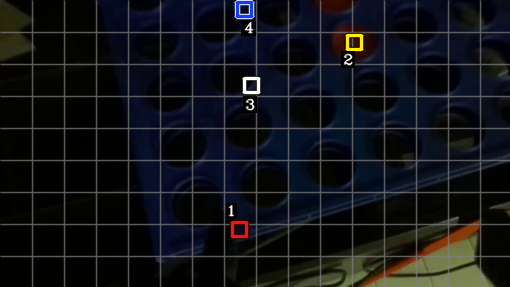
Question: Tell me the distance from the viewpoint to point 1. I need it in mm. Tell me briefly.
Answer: The depth is 218mm.

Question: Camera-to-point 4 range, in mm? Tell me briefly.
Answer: That's 262mm.

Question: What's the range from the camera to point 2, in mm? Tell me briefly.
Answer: Estimated at 254mm.

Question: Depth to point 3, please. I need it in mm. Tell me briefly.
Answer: Looks like 245mm.

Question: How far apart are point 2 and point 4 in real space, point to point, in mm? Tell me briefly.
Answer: The distance is about 65mm.

